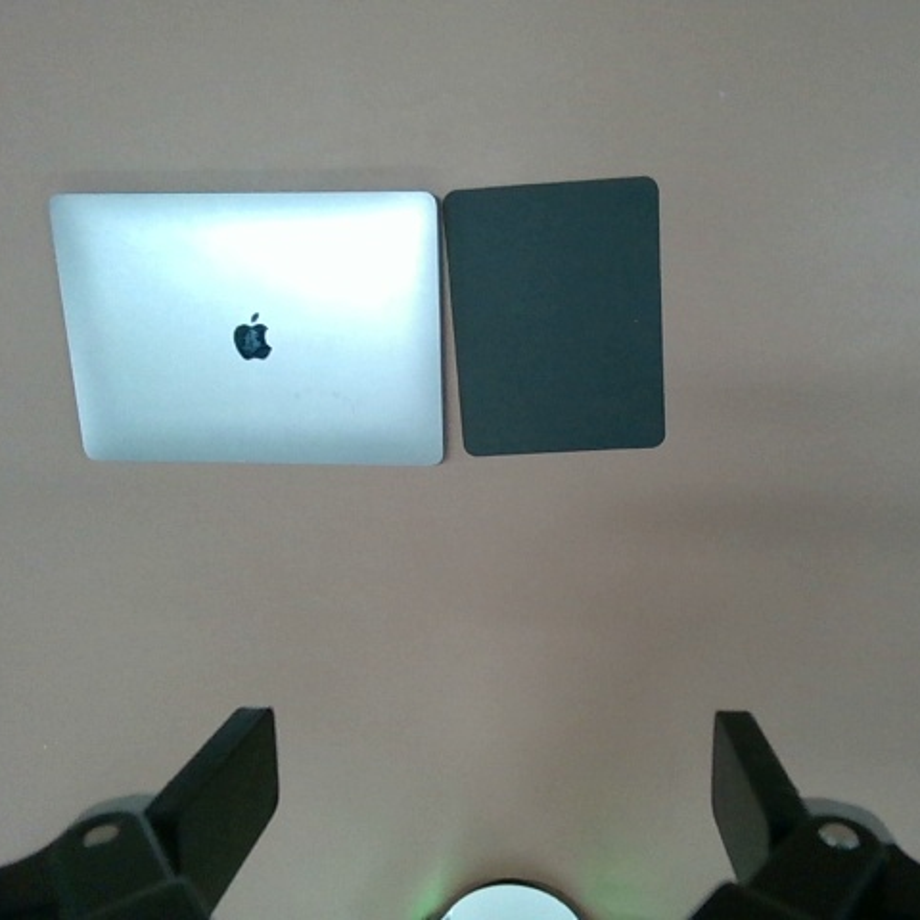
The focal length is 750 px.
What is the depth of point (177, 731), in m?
0.681
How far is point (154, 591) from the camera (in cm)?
64.9
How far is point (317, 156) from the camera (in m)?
0.562
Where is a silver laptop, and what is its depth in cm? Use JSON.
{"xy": [248, 326], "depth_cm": 58.9}
